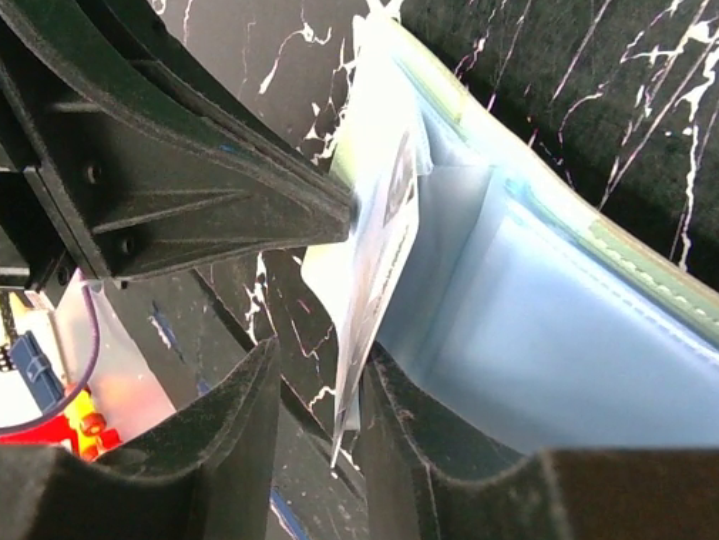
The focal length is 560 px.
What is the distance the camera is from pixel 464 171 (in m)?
0.134

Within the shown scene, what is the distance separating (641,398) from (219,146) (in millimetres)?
121

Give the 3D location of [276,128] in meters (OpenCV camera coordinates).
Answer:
(-0.033, -0.056, 0.220)

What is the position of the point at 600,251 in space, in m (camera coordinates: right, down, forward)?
(0.051, -0.004, 0.122)

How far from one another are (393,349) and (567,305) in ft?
0.181

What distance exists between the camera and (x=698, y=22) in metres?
0.108

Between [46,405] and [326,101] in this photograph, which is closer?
[326,101]

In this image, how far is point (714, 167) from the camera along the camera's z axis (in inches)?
4.39

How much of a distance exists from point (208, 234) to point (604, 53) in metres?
0.124

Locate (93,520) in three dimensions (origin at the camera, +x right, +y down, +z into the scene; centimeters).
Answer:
(-1.9, 1.8, 3.7)

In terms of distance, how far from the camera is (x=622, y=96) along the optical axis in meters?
0.121

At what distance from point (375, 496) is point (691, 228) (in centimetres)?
8.3

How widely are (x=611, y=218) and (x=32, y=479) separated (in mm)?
126

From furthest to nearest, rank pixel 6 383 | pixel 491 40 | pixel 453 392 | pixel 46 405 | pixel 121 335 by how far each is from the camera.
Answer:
pixel 6 383, pixel 46 405, pixel 121 335, pixel 453 392, pixel 491 40

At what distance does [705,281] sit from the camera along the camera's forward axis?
11.7cm

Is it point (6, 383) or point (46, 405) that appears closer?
point (46, 405)

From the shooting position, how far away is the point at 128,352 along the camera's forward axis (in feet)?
1.506

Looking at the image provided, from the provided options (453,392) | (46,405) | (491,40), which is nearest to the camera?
(491,40)

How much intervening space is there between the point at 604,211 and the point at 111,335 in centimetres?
46.7

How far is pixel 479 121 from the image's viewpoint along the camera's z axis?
0.138 meters

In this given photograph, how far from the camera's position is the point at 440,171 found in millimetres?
131

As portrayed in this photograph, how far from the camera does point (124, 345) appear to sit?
1.531 feet
